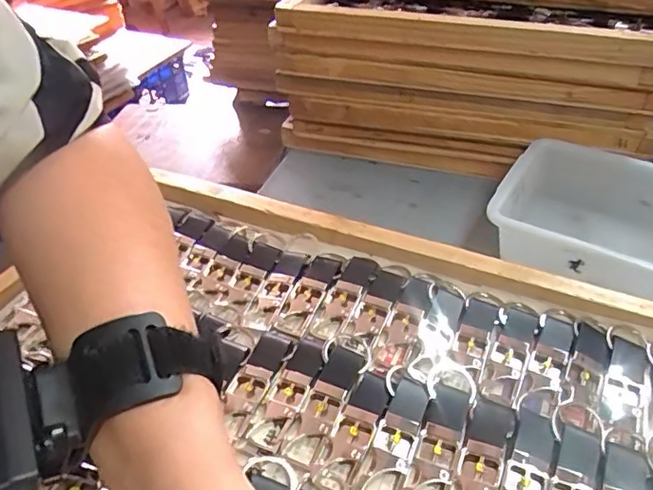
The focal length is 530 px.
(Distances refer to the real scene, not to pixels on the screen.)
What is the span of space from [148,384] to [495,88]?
0.481 m

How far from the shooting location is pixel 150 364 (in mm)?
202

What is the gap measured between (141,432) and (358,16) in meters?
0.479

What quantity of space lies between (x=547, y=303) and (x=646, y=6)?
1.129ft

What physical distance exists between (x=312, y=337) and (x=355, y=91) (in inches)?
13.23

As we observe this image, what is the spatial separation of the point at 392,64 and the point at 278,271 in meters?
0.285

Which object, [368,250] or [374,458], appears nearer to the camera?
[374,458]

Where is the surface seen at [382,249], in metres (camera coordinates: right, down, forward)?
(0.045, 0.004, 0.418)

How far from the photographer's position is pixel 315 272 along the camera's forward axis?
41.2cm

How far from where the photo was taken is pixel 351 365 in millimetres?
338

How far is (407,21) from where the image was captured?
0.534 metres

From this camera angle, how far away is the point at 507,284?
0.380 metres

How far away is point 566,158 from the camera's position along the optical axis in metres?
0.544

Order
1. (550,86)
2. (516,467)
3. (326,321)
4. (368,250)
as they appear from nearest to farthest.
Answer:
1. (516,467)
2. (326,321)
3. (368,250)
4. (550,86)

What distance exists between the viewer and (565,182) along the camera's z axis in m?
0.553

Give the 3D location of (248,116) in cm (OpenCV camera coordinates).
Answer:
(-21.2, -35.6, 152.2)

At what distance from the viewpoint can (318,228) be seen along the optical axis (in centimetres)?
43.8

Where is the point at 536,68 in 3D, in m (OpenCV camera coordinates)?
(0.212, -0.177, 0.522)

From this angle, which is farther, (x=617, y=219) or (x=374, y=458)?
(x=617, y=219)

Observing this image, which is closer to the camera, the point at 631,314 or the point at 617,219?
the point at 631,314

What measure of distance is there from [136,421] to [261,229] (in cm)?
27.5

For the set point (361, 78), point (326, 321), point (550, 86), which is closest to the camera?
point (326, 321)

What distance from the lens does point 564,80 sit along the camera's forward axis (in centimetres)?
51.9
